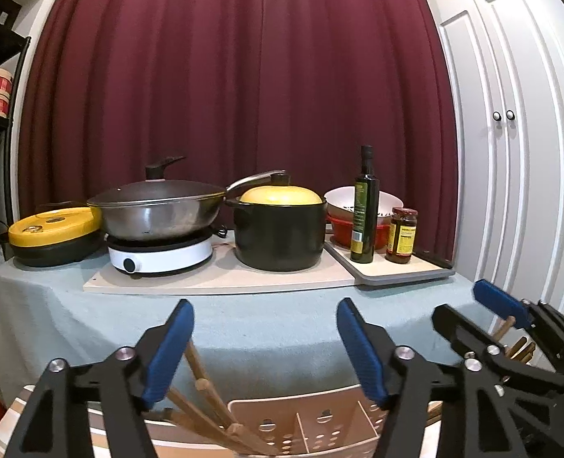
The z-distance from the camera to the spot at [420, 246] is 86.0 cm.
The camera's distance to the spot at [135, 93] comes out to 70.4 cm.
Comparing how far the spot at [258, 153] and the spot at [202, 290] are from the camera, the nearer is the spot at [202, 290].
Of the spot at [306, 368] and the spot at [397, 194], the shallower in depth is the spot at [306, 368].
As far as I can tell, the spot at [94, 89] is 65.1 cm from the camera.
